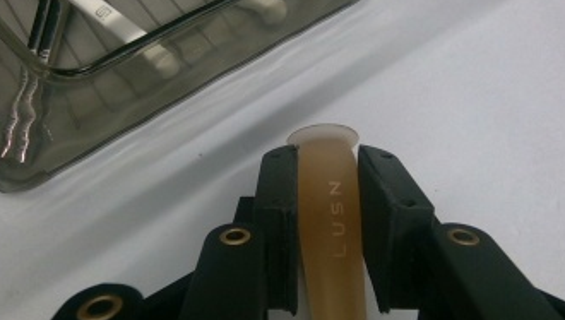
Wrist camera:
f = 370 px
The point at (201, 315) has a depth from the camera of 0.05 meters.
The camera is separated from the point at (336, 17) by 0.15 meters.
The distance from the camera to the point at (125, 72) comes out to 0.10 meters.
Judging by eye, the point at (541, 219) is 0.11 meters from the camera.
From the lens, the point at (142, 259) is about 0.11 meters away.
